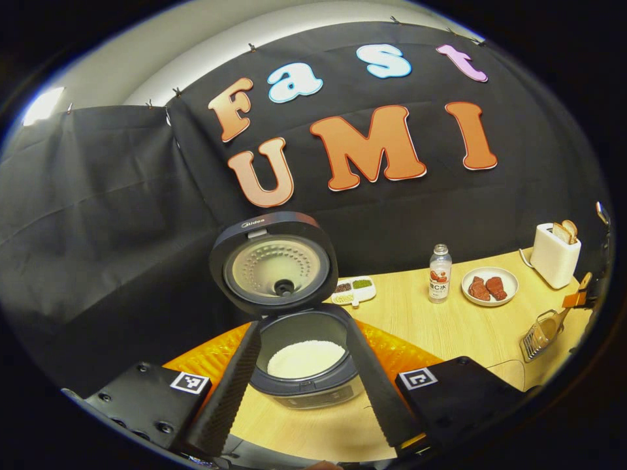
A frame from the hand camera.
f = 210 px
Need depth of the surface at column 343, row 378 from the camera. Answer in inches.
The surface at column 343, row 378 sits about 9.4 in away.
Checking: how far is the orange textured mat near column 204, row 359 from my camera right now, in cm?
I'd estimate 8.2 cm.
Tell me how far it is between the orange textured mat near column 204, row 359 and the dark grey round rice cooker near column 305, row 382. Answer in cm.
They're about 25.1 cm apart.
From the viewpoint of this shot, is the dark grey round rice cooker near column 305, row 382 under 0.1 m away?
no
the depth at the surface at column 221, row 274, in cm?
I'd estimate 34.3 cm.
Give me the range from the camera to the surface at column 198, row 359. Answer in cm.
It's roughly 8.1 cm from the lens.
